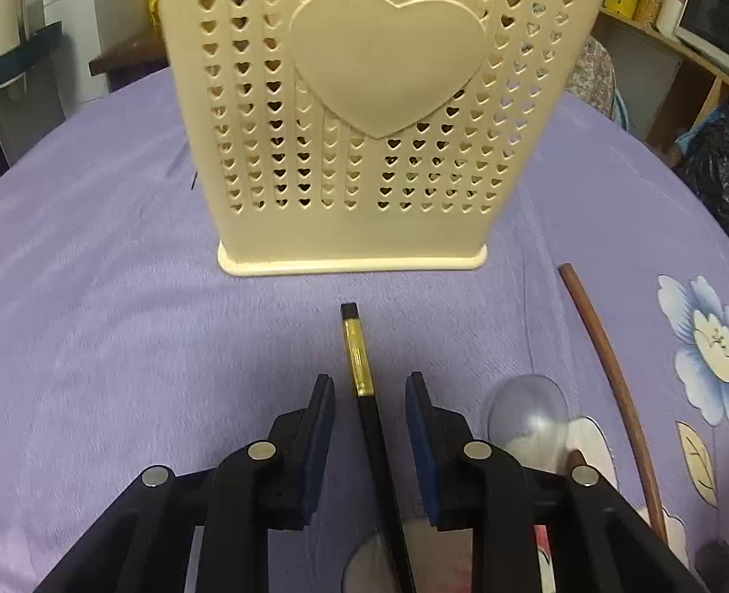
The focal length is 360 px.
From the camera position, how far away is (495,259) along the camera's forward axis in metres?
0.178

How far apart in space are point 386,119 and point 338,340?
85mm

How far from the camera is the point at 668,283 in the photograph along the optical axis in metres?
0.186

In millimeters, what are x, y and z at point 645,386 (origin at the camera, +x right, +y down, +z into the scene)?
(146, 47, 139)

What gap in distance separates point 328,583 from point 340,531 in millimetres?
20

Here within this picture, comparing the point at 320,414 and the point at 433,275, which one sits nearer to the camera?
the point at 320,414

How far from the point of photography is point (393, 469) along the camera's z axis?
0.115 meters

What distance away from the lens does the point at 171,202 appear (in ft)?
0.591

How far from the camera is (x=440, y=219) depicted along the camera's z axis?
145 mm

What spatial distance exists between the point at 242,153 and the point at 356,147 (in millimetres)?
38

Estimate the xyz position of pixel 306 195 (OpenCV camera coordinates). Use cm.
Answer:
(-2.2, -3.8, 13.0)

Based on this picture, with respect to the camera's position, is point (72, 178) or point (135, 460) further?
point (72, 178)

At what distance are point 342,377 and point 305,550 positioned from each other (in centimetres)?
6.6

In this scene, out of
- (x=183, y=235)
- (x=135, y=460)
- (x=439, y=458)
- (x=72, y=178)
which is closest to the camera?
(x=439, y=458)

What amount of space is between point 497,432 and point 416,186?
0.099 metres

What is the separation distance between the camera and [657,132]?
0.726 meters

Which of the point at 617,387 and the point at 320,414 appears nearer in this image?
the point at 320,414

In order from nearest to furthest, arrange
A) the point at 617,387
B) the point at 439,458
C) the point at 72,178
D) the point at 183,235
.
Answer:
the point at 439,458 → the point at 617,387 → the point at 183,235 → the point at 72,178

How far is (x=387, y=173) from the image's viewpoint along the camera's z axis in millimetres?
126

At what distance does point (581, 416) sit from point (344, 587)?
0.385ft

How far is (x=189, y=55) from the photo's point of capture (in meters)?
0.076

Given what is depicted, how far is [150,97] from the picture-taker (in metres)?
0.269

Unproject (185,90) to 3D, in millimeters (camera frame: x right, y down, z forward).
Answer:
(-55, -62, 86)
